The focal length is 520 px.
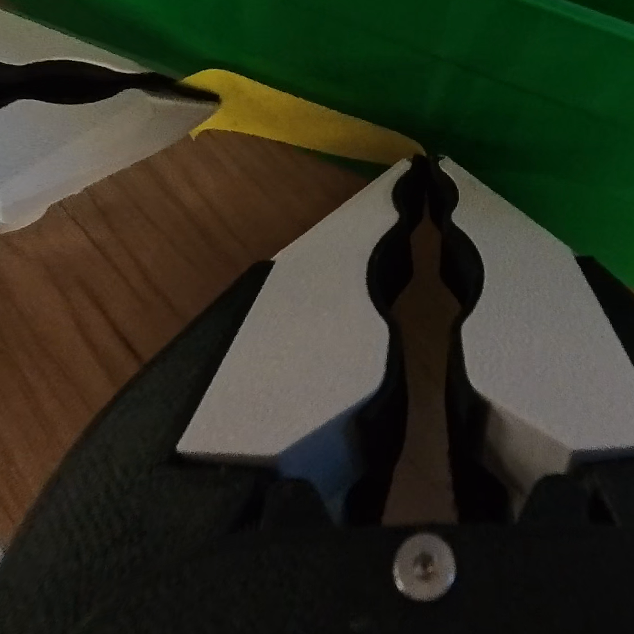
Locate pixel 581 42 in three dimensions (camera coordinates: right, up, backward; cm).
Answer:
(4.8, 4.9, -7.8)

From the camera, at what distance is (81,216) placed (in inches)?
7.51

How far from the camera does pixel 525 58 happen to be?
8.8 centimetres

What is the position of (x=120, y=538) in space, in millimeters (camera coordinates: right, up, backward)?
(-19, -22, -69)

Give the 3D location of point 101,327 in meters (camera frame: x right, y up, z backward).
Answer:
(-0.060, 0.000, -0.178)

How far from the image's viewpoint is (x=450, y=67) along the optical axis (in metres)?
0.10

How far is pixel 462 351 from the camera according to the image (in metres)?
0.08

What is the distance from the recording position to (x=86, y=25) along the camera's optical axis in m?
0.17

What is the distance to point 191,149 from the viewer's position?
195 millimetres

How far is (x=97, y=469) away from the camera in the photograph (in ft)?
0.25

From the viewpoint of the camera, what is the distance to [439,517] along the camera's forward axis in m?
0.15

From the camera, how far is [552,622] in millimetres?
50
